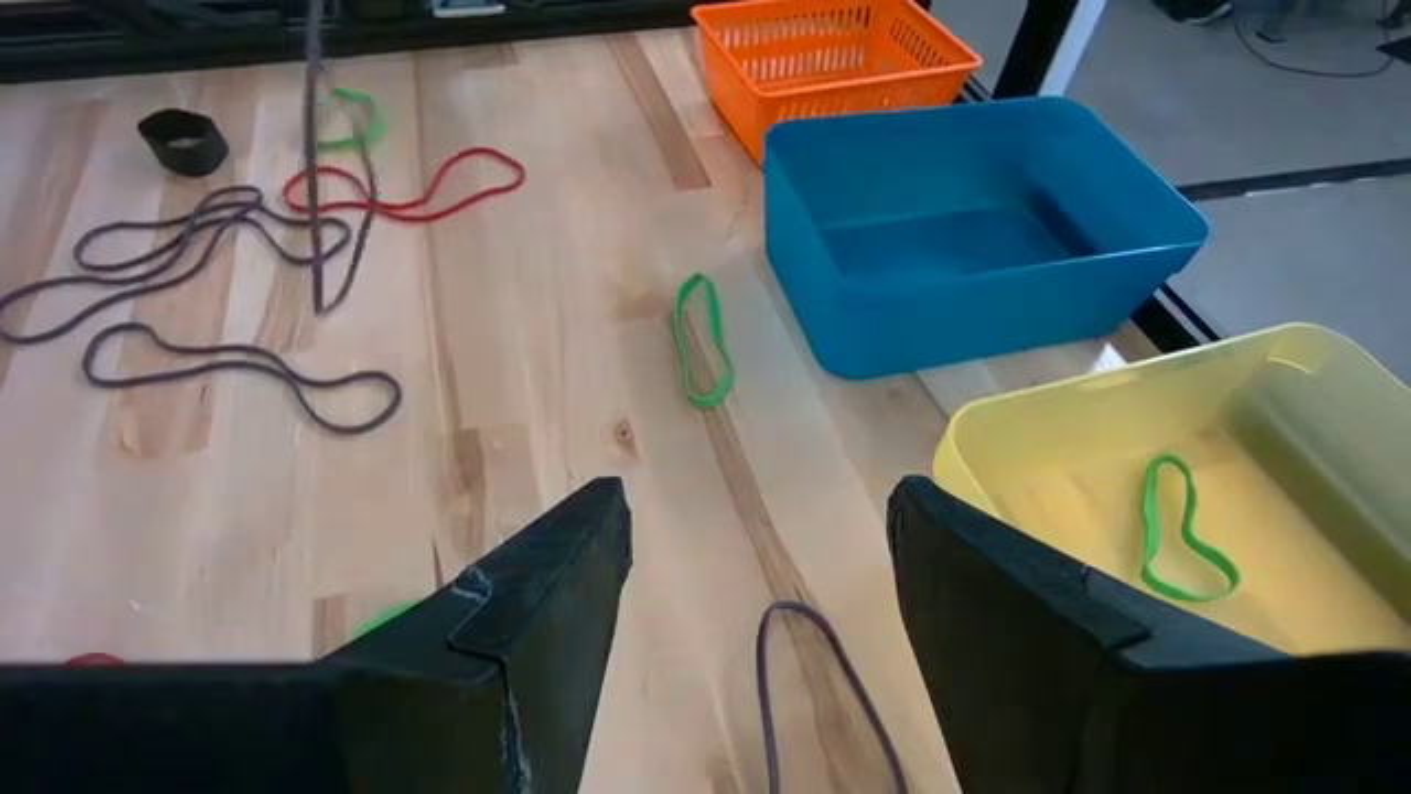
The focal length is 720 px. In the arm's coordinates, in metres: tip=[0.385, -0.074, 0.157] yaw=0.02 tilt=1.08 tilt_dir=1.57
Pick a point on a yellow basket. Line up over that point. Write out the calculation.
Yellow basket: pixel (1275, 406)
Going straight down, the gripper lands at: (716, 781)
Gap right in the image ≈ 0.241 m
Gap up in the image ≈ 0.140 m
Image right, in the arm's axes = (cos(yaw), sin(yaw)) = (cos(0.02), sin(0.02)) = (1.000, 0.020)
Image up, in the arm's axes = (-sin(yaw), cos(yaw)) = (-0.020, 1.000)
Move = gap right × image right + gap up × image up = 0.241 × (1.000, 0.020) + 0.140 × (-0.020, 1.000) = (0.238, 0.145) m
Target = tip + move = (0.385, -0.074) + (0.238, 0.145) = (0.623, 0.071) m
Distance to move = √(0.238² + 0.145²) = 0.279 m
Lined up to begin with (within 0.02 m)? 0.279 ≥ 0.02, so no
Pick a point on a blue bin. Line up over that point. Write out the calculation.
Blue bin: pixel (977, 230)
Going straight down, the gripper lands at: (716, 781)
Gap right in the image ≈ 0.153 m
Gap up in the image ≈ 0.286 m
Image right, in the arm's axes = (cos(yaw), sin(yaw)) = (cos(0.02), sin(0.02)) = (1.000, 0.020)
Image up, in the arm's axes = (-sin(yaw), cos(yaw)) = (-0.020, 1.000)
Move = gap right × image right + gap up × image up = 0.153 × (1.000, 0.020) + 0.286 × (-0.020, 1.000) = (0.147, 0.289) m
Target = tip + move = (0.385, -0.074) + (0.147, 0.289) = (0.532, 0.215) m
Distance to move = √(0.147² + 0.289²) = 0.324 m
Lined up to begin with (within 0.02 m)? 0.324 ≥ 0.02, so no
